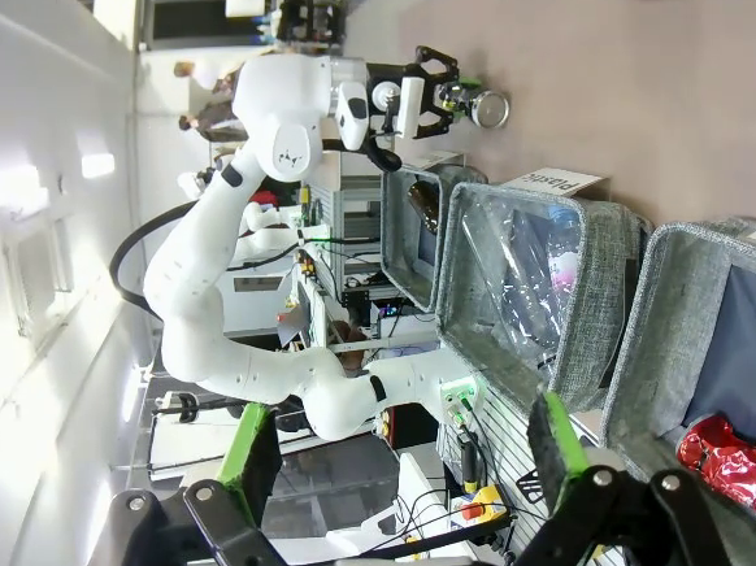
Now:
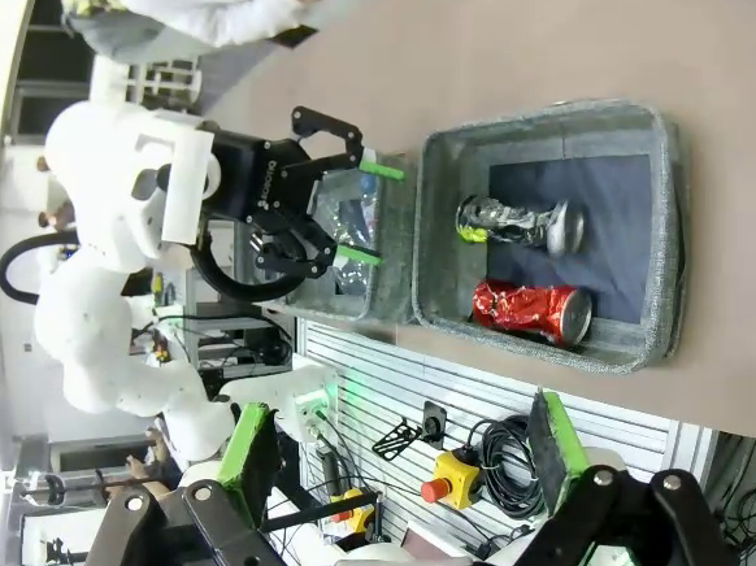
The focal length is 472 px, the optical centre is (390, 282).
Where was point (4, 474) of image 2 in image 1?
[140, 369]
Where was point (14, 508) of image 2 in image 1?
[148, 404]
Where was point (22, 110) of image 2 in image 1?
[155, 17]
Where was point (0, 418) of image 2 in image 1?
[140, 315]
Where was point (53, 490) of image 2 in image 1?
[186, 408]
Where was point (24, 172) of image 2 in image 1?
[162, 77]
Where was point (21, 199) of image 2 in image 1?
[161, 103]
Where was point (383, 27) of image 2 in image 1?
out of view
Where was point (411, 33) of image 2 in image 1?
[624, 5]
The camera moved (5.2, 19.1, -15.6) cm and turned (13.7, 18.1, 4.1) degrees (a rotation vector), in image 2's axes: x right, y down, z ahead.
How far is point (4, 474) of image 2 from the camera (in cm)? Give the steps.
Match in image 1: (140, 369)
Lens distortion: too large to triangulate
Estimated depth ~ 344.5 cm
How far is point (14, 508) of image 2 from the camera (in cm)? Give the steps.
Match in image 1: (148, 404)
Lens distortion: too large to triangulate
Estimated depth ~ 291.1 cm
